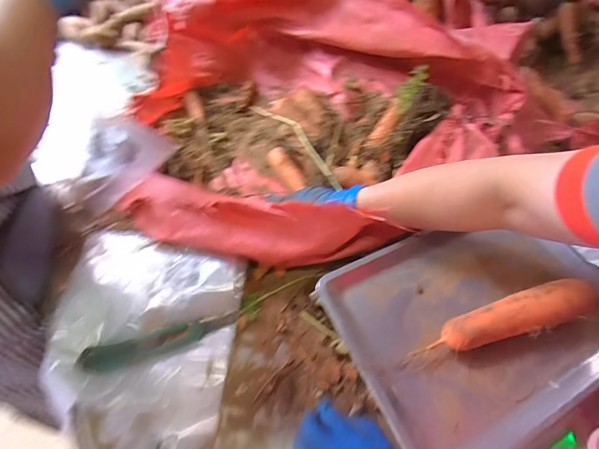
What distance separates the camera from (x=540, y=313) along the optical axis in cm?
37.9

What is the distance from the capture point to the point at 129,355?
46.7 cm

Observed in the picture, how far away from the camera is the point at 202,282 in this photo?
50.4cm

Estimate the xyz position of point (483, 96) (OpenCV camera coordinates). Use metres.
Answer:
(0.357, -0.247, 0.664)

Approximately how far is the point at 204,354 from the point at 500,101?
25.84 inches

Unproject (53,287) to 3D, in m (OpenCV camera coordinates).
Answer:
(-0.347, 0.090, 0.525)

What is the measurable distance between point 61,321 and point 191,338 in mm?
169

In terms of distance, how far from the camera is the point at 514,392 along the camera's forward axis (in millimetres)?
367

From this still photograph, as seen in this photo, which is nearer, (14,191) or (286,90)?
(14,191)

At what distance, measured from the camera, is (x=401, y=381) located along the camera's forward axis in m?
0.372

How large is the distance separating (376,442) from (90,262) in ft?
1.511

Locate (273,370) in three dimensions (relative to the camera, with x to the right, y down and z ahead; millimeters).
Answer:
(-32, 191, 465)

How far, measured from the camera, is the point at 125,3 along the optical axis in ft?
3.129

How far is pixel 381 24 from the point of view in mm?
669

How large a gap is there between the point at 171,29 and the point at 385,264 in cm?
64.0

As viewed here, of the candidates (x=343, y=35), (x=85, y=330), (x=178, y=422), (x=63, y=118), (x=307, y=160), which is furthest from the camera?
(x=63, y=118)

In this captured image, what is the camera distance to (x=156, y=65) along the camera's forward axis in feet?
2.327

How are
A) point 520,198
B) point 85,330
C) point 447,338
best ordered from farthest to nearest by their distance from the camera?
point 85,330
point 447,338
point 520,198

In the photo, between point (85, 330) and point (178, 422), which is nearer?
point (178, 422)

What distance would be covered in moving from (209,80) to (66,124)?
1.686 ft

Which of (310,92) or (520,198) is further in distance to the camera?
(310,92)

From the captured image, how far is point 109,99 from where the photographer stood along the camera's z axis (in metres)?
1.014

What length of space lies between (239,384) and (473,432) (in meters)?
0.271
